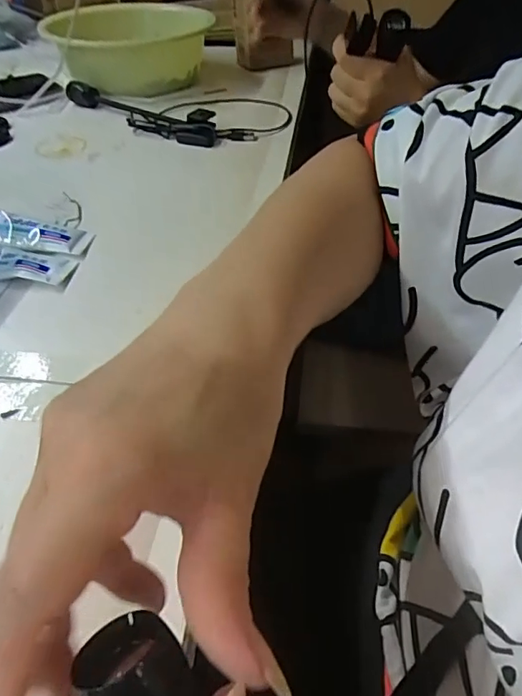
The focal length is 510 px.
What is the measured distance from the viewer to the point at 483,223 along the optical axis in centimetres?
25.1

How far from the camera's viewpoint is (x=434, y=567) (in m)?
0.262

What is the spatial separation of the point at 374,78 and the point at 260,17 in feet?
0.810

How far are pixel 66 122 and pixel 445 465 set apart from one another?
622mm

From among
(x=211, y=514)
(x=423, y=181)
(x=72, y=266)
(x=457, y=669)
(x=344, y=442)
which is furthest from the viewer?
(x=344, y=442)

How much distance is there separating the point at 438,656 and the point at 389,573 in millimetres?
54

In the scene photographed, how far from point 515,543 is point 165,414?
0.145m

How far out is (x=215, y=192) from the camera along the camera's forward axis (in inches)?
23.20

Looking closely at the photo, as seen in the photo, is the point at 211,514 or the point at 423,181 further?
the point at 423,181

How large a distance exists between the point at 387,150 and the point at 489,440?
17.4cm

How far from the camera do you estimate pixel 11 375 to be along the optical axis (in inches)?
12.86

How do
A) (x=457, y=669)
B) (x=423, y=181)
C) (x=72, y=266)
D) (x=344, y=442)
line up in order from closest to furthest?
(x=457, y=669), (x=423, y=181), (x=72, y=266), (x=344, y=442)

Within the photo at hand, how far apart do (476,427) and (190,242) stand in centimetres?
42.4

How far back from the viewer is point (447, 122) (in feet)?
0.859

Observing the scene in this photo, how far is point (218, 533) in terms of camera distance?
0.146 metres

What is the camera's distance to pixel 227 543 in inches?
5.72

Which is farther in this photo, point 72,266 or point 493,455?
point 72,266

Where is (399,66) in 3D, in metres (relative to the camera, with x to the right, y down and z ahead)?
(0.135, -0.272, 0.488)

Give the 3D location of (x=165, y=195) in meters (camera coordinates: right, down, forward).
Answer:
(-0.108, -0.172, 0.572)

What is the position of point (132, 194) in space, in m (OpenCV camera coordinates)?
(-0.145, -0.174, 0.573)

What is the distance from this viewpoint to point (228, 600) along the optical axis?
0.450ft

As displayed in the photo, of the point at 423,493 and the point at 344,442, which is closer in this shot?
the point at 423,493

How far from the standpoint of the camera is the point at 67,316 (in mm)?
369
